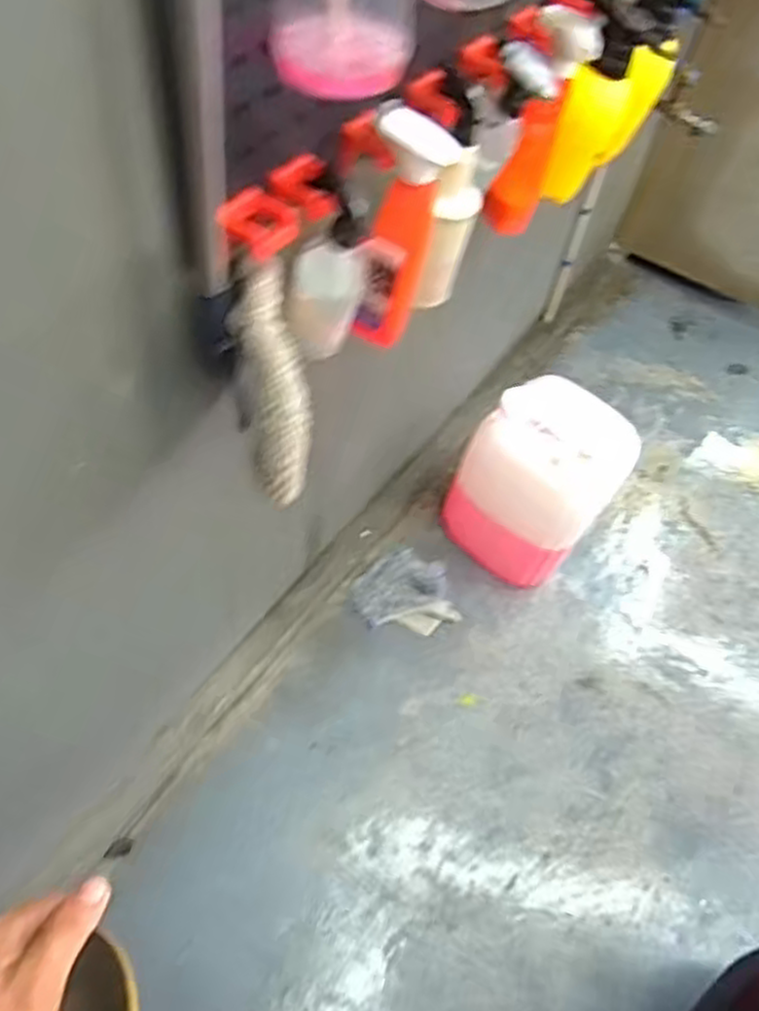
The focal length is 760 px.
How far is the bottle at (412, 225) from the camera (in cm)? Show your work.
Endpoints: (415, 110), (390, 347)
True size ≈ 27.4 cm
Size in the image = √((415 - 390)² + (347 - 110)²) = 238 px
Distance = focal length × true size / size in the image = 760 × 27.4 / 238 = 87.5 cm
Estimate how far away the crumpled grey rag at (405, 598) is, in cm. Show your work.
Endpoints: (350, 602), (451, 602)
True size ≈ 21.5 cm
Size in the image = 451 - 350 = 101 px
Distance = focal length × true size / size in the image = 760 × 21.5 / 101 = 161.8 cm
